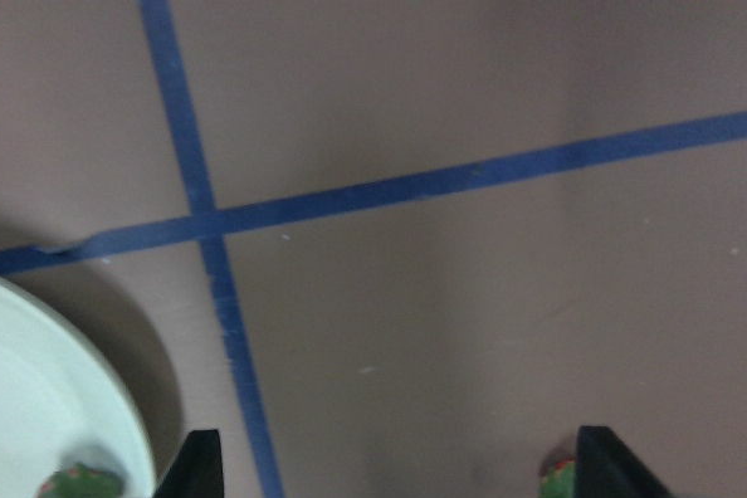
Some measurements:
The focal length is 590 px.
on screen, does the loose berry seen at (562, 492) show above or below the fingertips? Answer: Below
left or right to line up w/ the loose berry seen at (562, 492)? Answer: Right
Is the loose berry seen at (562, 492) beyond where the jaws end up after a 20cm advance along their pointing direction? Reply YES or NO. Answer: NO
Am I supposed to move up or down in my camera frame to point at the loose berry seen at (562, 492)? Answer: Down
